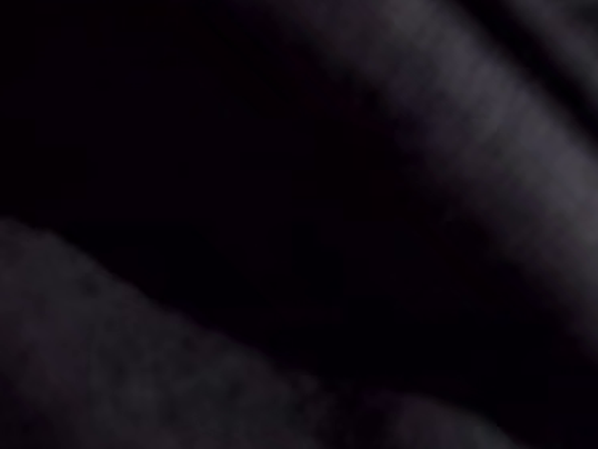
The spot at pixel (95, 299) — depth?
Around 6.2 cm

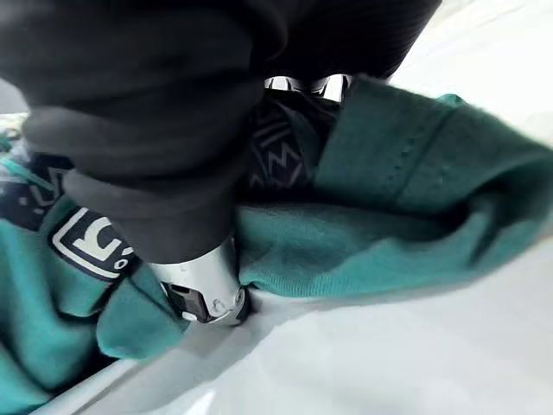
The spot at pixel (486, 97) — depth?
Around 9.2 cm

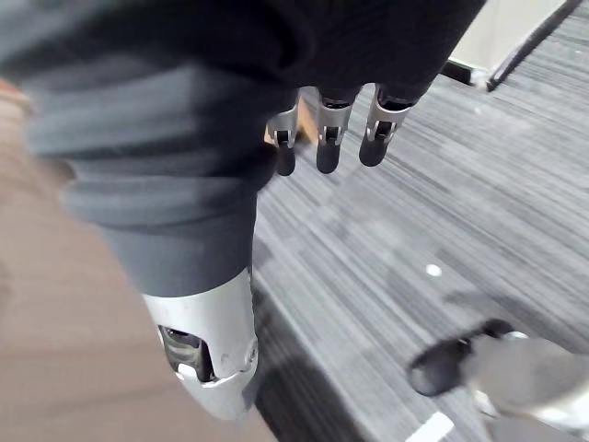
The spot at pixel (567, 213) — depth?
Around 51.3 cm

